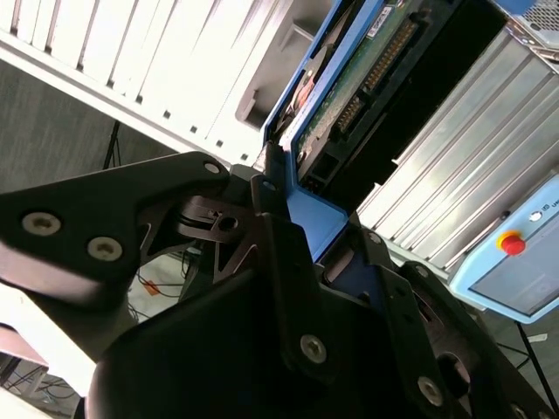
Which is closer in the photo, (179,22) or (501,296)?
(179,22)

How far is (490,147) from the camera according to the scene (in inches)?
19.00

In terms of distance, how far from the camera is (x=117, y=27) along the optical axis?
41.1 cm

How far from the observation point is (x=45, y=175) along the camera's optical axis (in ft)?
4.65

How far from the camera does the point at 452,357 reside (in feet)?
0.33

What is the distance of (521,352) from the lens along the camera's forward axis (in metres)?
1.86

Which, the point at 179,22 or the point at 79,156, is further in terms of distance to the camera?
the point at 79,156

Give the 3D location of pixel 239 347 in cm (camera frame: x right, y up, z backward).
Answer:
(-0.7, -2.7, -6.6)

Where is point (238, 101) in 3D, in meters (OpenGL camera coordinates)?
(-0.054, 0.140, -0.456)

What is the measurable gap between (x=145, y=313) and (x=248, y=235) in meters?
1.71

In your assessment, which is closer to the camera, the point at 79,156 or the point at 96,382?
the point at 96,382

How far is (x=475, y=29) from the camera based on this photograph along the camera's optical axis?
0.326 ft

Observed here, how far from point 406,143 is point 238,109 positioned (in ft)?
1.17

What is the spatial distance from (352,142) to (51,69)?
0.48 metres

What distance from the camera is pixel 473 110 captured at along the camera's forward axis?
0.46 meters

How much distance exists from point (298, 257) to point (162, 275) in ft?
5.02

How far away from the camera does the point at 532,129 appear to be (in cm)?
46.9

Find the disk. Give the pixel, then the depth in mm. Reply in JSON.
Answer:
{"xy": [366, 78], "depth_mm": 113}
